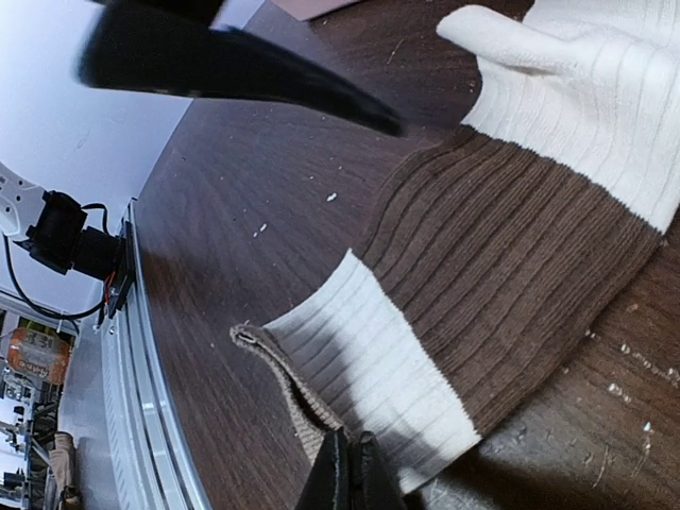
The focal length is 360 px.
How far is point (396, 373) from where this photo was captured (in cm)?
10.0

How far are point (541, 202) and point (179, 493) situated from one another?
221 millimetres

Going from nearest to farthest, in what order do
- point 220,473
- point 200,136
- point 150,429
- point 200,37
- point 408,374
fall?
point 200,37, point 408,374, point 220,473, point 150,429, point 200,136

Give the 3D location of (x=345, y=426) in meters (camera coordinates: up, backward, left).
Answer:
(-0.053, -0.102, 0.000)

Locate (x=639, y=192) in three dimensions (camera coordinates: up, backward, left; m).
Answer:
(0.015, -0.067, -0.072)

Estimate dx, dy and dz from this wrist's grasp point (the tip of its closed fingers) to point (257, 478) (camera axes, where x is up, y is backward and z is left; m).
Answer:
(-0.037, -0.031, 0.037)

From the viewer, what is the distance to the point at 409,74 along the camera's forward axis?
152 mm

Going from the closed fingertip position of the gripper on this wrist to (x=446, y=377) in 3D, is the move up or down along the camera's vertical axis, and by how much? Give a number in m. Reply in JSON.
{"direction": "up", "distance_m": 0.021}

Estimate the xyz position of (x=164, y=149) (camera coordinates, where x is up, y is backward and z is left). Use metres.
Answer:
(0.174, -0.540, 0.306)

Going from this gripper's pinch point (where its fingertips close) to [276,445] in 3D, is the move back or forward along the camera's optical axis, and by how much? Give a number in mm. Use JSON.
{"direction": "forward", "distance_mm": 31}

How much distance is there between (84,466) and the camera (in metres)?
0.311

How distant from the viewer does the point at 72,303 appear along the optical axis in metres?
0.586

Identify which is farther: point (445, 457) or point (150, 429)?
point (150, 429)

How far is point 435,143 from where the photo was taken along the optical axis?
0.126 metres

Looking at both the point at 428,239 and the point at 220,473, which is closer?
the point at 428,239

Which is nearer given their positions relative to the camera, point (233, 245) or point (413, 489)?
point (413, 489)

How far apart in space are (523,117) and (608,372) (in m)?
0.077

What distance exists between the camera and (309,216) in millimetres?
163

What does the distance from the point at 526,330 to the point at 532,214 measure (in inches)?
1.25

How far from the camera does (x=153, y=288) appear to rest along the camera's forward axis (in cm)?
29.6

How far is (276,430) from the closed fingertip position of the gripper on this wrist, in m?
0.047

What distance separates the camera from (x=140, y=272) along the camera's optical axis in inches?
13.69

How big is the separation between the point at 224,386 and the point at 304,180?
0.110 metres

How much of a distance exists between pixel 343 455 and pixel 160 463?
0.178 metres

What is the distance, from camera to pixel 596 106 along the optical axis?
7.3 cm

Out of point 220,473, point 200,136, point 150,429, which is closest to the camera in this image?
point 220,473

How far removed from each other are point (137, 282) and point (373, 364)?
32.9cm
